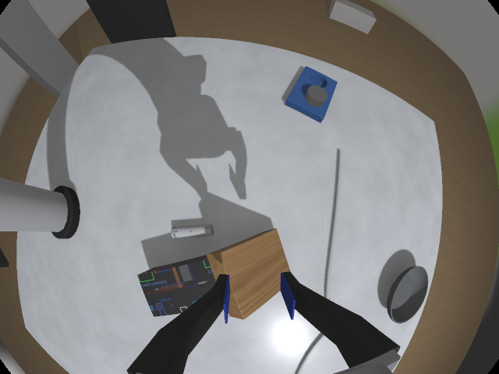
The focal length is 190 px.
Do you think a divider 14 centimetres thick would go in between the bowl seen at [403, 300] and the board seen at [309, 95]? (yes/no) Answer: Yes
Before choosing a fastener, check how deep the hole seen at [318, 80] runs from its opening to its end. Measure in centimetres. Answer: 1 centimetre
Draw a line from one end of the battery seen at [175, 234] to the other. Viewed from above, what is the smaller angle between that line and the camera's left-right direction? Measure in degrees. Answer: 6°
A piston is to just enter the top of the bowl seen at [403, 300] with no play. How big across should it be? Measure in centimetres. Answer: 9 centimetres
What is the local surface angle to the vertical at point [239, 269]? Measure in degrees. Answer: 46°
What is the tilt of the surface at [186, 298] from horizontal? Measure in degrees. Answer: 0°
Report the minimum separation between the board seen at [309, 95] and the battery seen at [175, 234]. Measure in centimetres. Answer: 20 centimetres
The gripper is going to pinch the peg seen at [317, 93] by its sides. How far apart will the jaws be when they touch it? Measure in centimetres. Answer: 3 centimetres
